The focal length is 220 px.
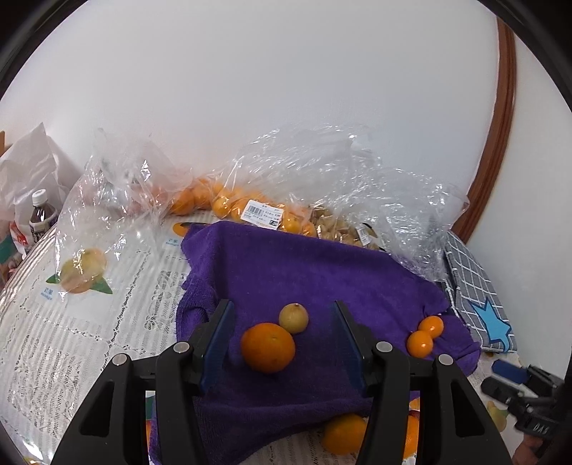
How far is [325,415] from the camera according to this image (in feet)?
0.35

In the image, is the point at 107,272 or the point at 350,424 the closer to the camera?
the point at 350,424

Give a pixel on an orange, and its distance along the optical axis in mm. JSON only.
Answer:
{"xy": [268, 347], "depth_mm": 143}

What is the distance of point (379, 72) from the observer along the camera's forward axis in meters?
0.32

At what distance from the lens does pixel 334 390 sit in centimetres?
15.1

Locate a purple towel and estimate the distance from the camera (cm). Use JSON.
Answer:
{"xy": [322, 275], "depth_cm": 28.3}

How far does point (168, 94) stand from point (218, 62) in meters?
0.11

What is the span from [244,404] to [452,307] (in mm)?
361

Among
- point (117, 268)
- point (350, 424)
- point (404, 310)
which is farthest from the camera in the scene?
point (404, 310)

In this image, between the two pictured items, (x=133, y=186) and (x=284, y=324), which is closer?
(x=284, y=324)

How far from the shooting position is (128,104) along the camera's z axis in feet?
0.90

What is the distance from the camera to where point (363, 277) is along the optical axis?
0.994 feet

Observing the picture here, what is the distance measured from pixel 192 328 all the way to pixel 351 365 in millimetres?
107

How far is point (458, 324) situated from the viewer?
0.740 feet

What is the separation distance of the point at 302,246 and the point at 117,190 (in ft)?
0.81

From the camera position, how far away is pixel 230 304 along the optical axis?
11.0 centimetres

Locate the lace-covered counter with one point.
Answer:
(72, 343)

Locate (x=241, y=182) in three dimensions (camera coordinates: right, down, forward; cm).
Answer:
(-6.6, -10.3, 33.8)

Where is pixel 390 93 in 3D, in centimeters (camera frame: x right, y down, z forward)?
(22.9, -32.9, 34.4)

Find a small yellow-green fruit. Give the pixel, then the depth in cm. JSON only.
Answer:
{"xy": [294, 317], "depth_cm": 18.2}

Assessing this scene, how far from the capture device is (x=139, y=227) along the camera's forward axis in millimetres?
216
